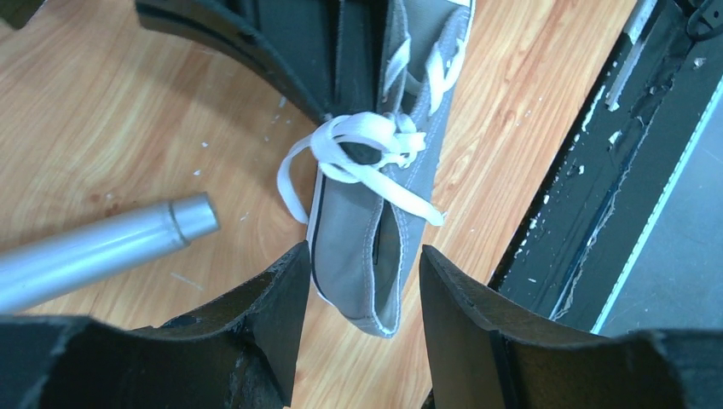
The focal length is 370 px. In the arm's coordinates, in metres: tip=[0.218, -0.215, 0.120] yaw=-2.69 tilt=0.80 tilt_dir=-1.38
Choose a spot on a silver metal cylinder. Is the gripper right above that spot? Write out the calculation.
Silver metal cylinder: at (56, 264)
Going straight down, the gripper lands at: (338, 227)
Offset right in the picture ≈ -0.145 m
Offset up in the picture ≈ -0.020 m
Picture right, in the arm's axes = (cos(yaw), sin(yaw)) = (cos(-2.69), sin(-2.69)) = (-0.900, -0.436)
Picture up, in the arm's axes = (-sin(yaw), cos(yaw)) = (0.436, -0.900)
Move = offset right × picture right + offset up × picture up = -0.145 × (-0.900, -0.436) + (-0.020) × (0.436, -0.900) = (0.122, 0.081) m
Goal = tip + move = (0.218, -0.215) + (0.122, 0.081) = (0.340, -0.134) m
Distance to move = √(0.122² + 0.081²) = 0.146 m
Lined up (within 0.02 m)? 0.146 ≥ 0.02, so no
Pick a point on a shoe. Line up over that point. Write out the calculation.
Shoe: at (373, 209)
Going straight down, the gripper lands at: (338, 227)
Offset right in the picture ≈ 0.016 m
Offset up in the picture ≈ 0.011 m
Picture right, in the arm's axes = (cos(yaw), sin(yaw)) = (cos(-2.69), sin(-2.69)) = (-0.900, -0.436)
Picture up, in the arm's axes = (-sin(yaw), cos(yaw)) = (0.436, -0.900)
Move = offset right × picture right + offset up × picture up = 0.016 × (-0.900, -0.436) + 0.011 × (0.436, -0.900) = (-0.010, -0.017) m
Goal = tip + move = (0.218, -0.215) + (-0.010, -0.017) = (0.208, -0.232) m
Distance to move = √((-0.010)² + (-0.017)²) = 0.01972 m
Lined up before moving (within 0.02 m)? 0.01972 < 0.02, so yes
